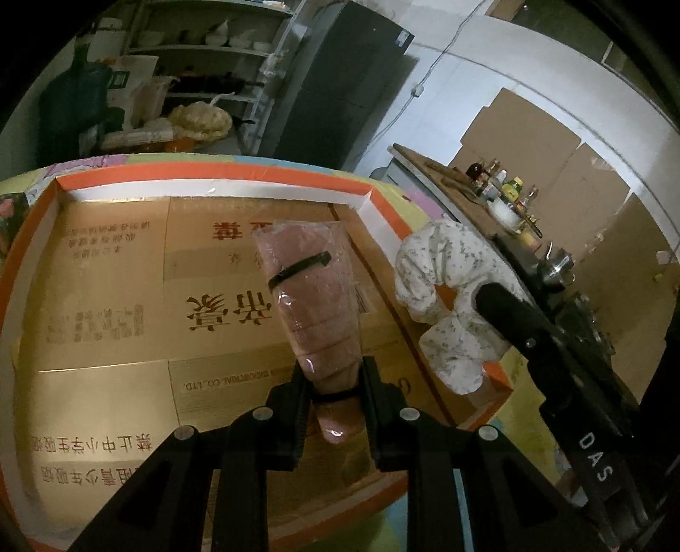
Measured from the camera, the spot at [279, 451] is 68 mm away.
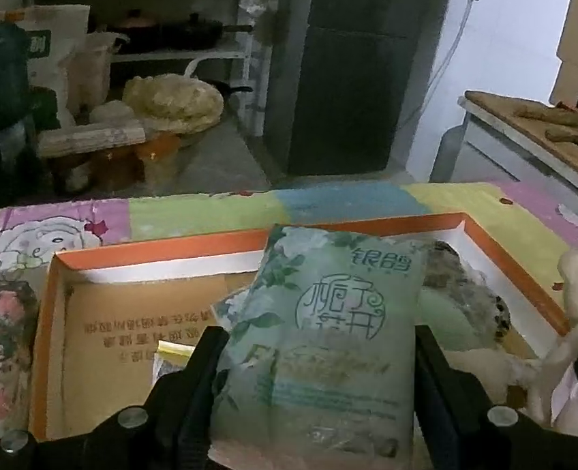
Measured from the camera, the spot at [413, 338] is 105 mm away.
